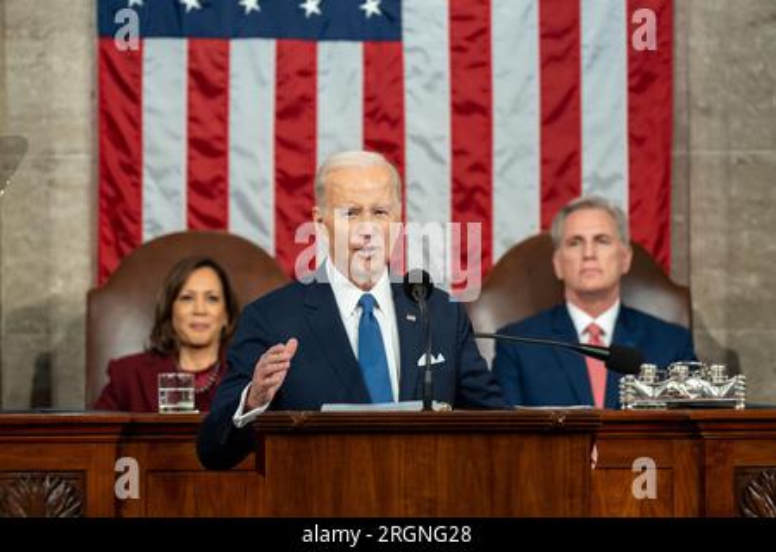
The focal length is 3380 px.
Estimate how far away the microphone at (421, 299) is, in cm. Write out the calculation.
Opposite edges: (409, 271), (432, 410)
Physical span across the line of sight ~ 31.8 cm
Apparent span = sqrt((432 - 409)**2 + (410 - 271)**2) = 141 px
Distance from the camera = focal length * physical span / apparent span = 3380 * 31.8 / 141 = 762.3 cm
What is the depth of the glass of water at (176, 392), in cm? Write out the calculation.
Opposite edges: (176, 372), (176, 412)
Physical span across the line of sight ~ 12.1 cm
Apparent span = 412 - 372 = 40 px
Distance from the camera = focal length * physical span / apparent span = 3380 * 12.1 / 40 = 1022.5 cm
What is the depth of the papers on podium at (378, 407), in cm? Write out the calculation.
Opposite edges: (321, 407), (450, 406)
Physical span across the line of sight ~ 27.3 cm
Apparent span = sqrt((450 - 321)**2 + (407 - 406)**2) = 129 px
Distance from the camera = focal length * physical span / apparent span = 3380 * 27.3 / 129 = 715.3 cm
